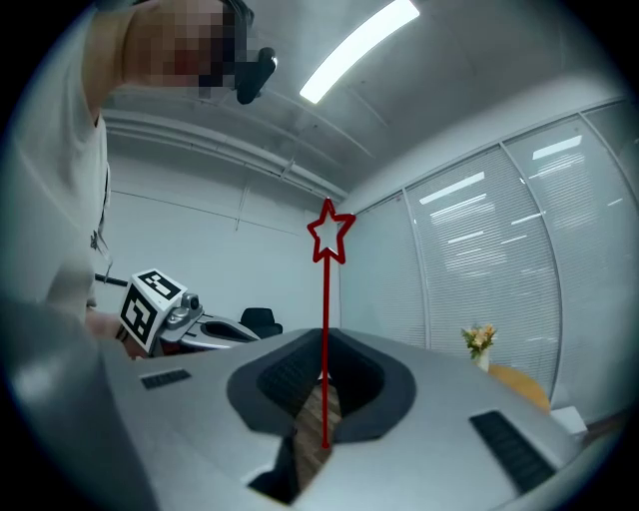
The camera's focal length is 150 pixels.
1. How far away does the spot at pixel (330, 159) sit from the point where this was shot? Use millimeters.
2125 mm
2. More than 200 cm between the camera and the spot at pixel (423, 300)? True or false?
false
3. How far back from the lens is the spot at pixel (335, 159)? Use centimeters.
228.5 cm
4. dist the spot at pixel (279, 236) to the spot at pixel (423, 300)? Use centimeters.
180.2 cm
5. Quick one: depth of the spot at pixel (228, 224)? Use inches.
63.3 in
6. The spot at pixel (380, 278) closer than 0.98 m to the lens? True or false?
false
